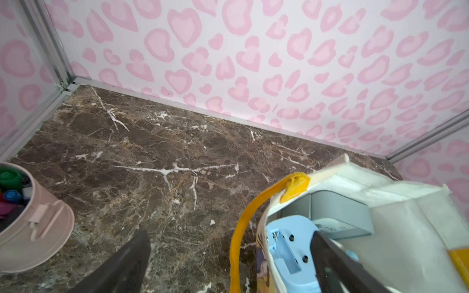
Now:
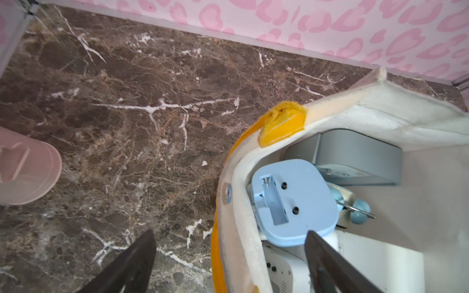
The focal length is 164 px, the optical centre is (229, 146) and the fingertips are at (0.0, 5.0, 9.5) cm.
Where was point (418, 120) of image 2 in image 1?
[371, 185]
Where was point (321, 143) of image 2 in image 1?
[313, 202]
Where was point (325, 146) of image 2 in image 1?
[316, 204]
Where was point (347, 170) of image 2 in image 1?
[334, 224]
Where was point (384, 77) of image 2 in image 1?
[348, 159]
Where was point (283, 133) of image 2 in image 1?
[295, 193]
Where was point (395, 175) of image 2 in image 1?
[369, 226]
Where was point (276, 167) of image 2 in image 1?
[282, 223]
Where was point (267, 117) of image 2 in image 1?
[287, 181]
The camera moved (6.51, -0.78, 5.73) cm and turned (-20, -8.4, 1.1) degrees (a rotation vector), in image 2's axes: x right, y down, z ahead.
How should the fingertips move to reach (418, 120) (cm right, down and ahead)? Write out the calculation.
In image 1: (371, 185)
Lens distortion: small
With the camera's turn undone = (371, 185) rotated by (20, 8.4, -1.1) degrees = (416, 125)
Disparity in y = 125 - 120 = 5 px, too small to triangulate
Estimated depth ≈ 14.6 cm
Right of the camera = (x - centre x) * depth / focal length = (418 - 229) * 14.6 / 164 = 16.8 cm
Down from the camera = (y - centre y) * depth / focal length = (120 - 146) * 14.6 / 164 = -2.3 cm
Offset = (right, down, depth) - fingertips = (16.8, -2.3, 14.6) - (0.0, 5.0, 9.5) = (16.8, -7.3, 5.1) cm
Is that point where the fingertips would close? no
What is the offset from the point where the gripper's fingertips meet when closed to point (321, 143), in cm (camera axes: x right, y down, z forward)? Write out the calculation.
In image 1: (313, 202)
Lens distortion: small
With the camera's turn undone = (313, 202) rotated by (20, 8.4, -1.1) degrees = (341, 143)
Disparity in x = 341 - 321 = 20 px
Pixels from centre = 341 - 229 = 112 px
Depth = (focal length * move right - pixels from centre * move ahead) / disparity = (164 * 6.51 - 112 * 5.73) / 20 = (1067.64 - 641.76) / 20 = 425.88 / 20 = 21.3 cm
Right of the camera = (x - centre x) * depth / focal length = (321 - 229) * 21.3 / 164 = 11.9 cm
Down from the camera = (y - centre y) * depth / focal length = (143 - 146) * 21.3 / 164 = -0.4 cm
Offset = (right, down, depth) - fingertips = (11.9, -0.4, 21.3) - (0.0, 5.0, 9.5) = (11.9, -5.4, 11.8) cm
Is that point where the fingertips would close? no
